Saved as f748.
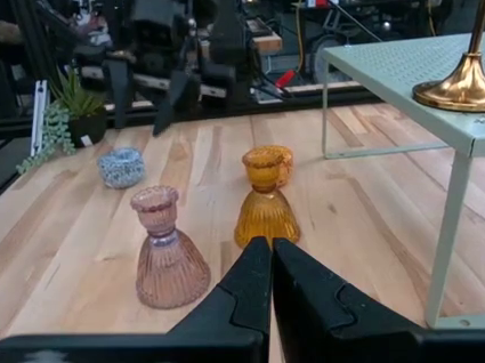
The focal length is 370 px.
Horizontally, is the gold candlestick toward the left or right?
right
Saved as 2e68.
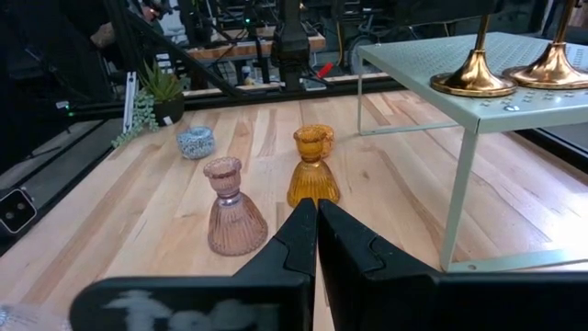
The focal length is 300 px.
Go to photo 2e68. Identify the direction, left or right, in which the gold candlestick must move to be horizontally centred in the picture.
left
